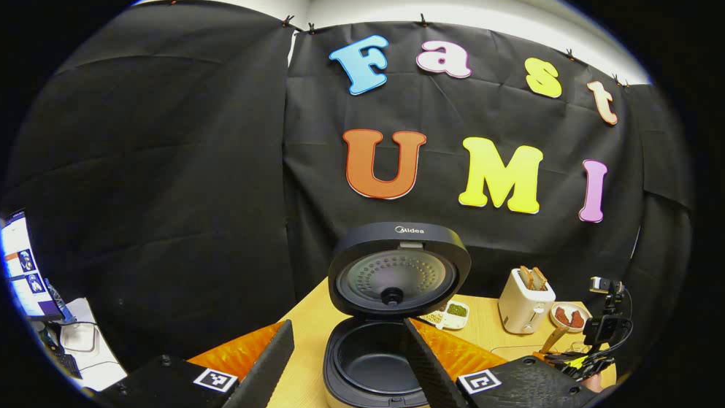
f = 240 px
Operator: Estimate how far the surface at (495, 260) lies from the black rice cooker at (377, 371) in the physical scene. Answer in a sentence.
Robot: The real-world distance between the black rice cooker at (377, 371) and the surface at (495, 260) is approximately 66.9 centimeters.
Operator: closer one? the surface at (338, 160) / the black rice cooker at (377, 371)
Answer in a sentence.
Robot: Of the surface at (338, 160) and the black rice cooker at (377, 371), the camera is closer to the black rice cooker at (377, 371).
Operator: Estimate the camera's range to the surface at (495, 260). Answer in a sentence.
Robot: Along the camera's viewing axis, the surface at (495, 260) is 77.1 centimeters out.
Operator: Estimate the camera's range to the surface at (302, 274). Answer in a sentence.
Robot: From the look of it, the surface at (302, 274) is 102.5 centimeters from the camera.
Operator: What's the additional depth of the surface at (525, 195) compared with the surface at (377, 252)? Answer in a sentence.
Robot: Seen from the camera, the surface at (525, 195) lies further off than the surface at (377, 252) by about 42.8 centimeters.
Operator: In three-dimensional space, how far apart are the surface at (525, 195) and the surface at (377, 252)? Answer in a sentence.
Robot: The actual distance between the surface at (525, 195) and the surface at (377, 252) is close to 74.1 centimeters.
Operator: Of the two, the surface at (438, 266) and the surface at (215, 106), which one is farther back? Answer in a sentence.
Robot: Comparing the surface at (215, 106) and the surface at (438, 266), the more distant object is the surface at (215, 106).
